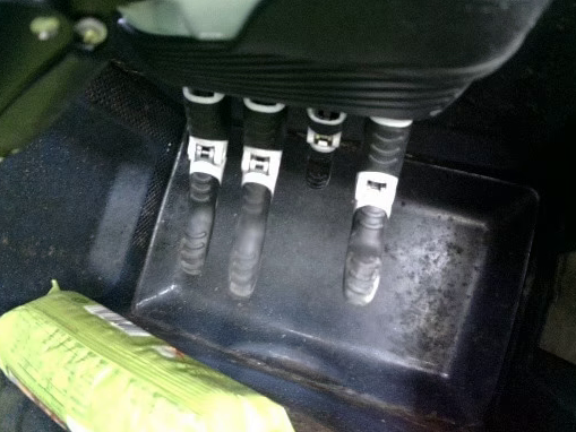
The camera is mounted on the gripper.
Based on this photo, what's the distance between the green biscuit packet at (145, 390) and point (44, 190) (m)? Number only. Answer: 0.180
How do point (142, 193) and the green biscuit packet at (145, 390) compare, which is closer to the camera? Answer: green biscuit packet at (145, 390)
Which is the more faraway one, point (118, 261) or point (44, 190)? Answer: point (118, 261)
Next: depth of point (440, 236) minus depth of point (547, 97). I need it in m. Number only. Answer: 0.148
Identify the one closer to the camera: point (56, 366) or point (295, 330). Answer: point (56, 366)
What is the distance between point (295, 330) and point (440, 236), measured point to point (m)? Number only. Answer: 0.140
